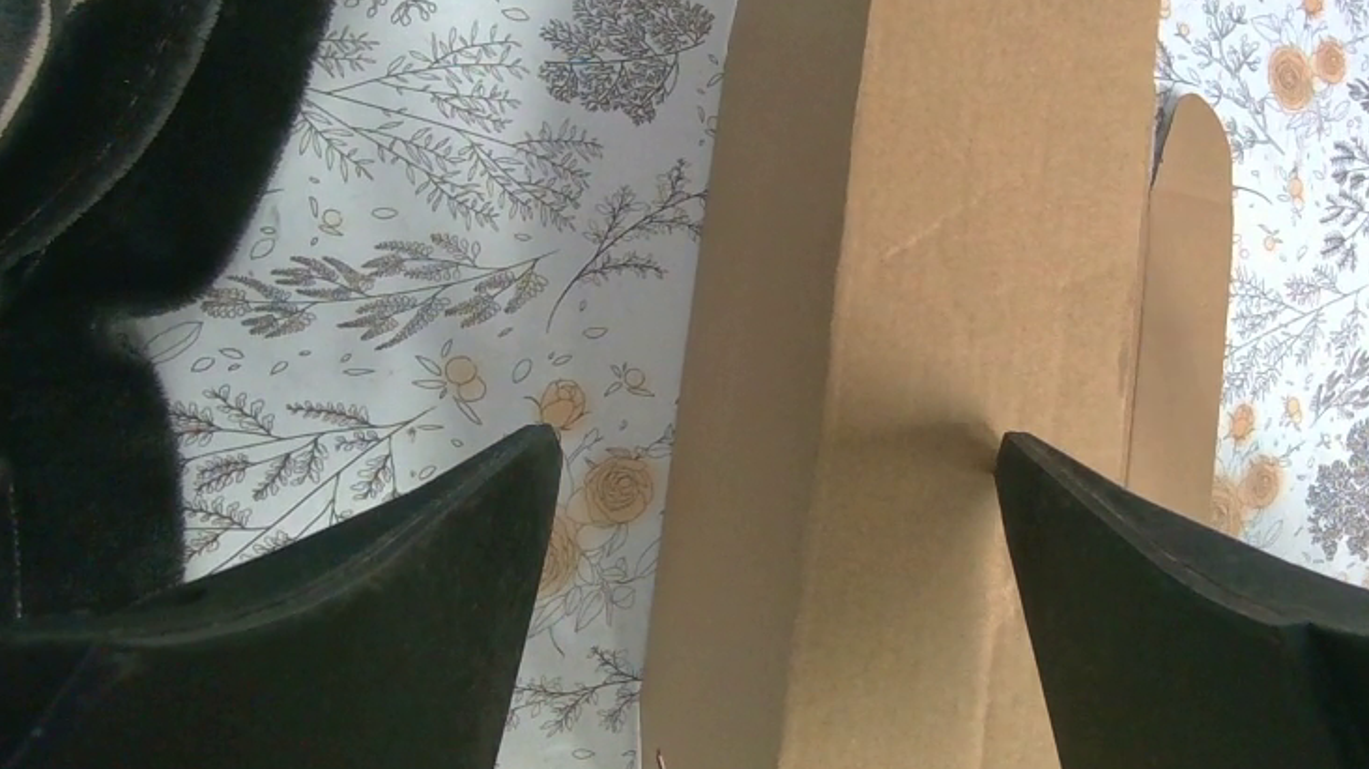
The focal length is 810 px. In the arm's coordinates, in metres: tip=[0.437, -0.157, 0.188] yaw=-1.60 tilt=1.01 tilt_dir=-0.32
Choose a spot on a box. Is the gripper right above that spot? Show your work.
Box: pixel (939, 231)
Spot straight below the gripper: (781, 442)
Offset right in the image ≈ 0.024 m
Offset up in the image ≈ 0.039 m
Image right, in the arm's axes = (cos(yaw), sin(yaw)) = (cos(-1.60), sin(-1.60)) = (-0.029, -1.000)
Image up, in the arm's axes = (-sin(yaw), cos(yaw)) = (1.000, -0.029)
Move = offset right × image right + offset up × image up = 0.024 × (-0.029, -1.000) + 0.039 × (1.000, -0.029) = (0.038, -0.025) m
Target = tip + move = (0.437, -0.157) + (0.038, -0.025) = (0.475, -0.182) m
Length of the move = √(0.038² + (-0.025)²) = 0.045 m
Lined up (within 0.02 m)? 0.045 ≥ 0.02, so no
